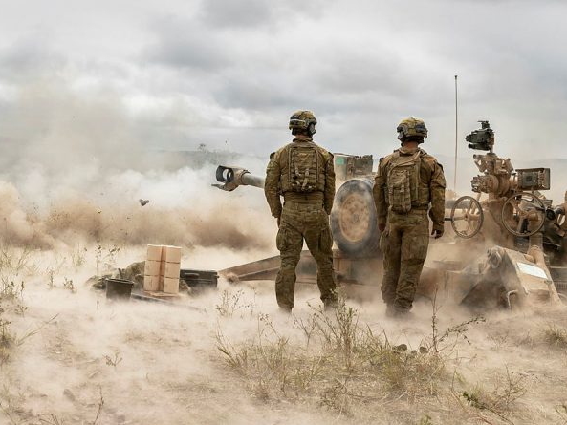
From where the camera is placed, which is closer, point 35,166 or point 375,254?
point 375,254

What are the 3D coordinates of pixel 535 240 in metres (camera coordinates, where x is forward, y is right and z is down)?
(8.93, 3.06, 0.34)

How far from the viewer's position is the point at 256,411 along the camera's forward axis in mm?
4576

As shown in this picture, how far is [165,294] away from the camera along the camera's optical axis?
8368mm

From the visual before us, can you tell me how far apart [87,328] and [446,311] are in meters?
3.75

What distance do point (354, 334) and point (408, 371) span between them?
67 cm

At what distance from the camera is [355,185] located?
8947 millimetres

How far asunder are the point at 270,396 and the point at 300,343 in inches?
58.5

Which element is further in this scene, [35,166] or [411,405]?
[35,166]

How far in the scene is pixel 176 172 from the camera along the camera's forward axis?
20497 millimetres

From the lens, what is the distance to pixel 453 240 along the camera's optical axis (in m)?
9.40

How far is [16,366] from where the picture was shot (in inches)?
204

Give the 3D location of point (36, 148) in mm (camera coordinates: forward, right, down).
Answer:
(21686, -7348, -1908)

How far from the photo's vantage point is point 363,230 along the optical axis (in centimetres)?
883

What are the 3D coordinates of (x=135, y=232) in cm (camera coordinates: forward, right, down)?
(1741, -354, 48)

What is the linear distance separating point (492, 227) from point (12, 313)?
5.80m

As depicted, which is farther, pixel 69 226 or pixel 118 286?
pixel 69 226

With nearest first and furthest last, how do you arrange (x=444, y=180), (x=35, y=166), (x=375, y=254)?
(x=444, y=180) < (x=375, y=254) < (x=35, y=166)

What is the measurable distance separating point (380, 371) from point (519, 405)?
988 millimetres

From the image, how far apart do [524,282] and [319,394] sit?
11.5ft

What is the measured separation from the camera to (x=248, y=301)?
889 cm

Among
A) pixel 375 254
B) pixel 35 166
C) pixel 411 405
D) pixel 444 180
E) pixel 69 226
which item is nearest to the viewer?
pixel 411 405

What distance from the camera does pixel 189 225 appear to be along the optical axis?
57.1ft
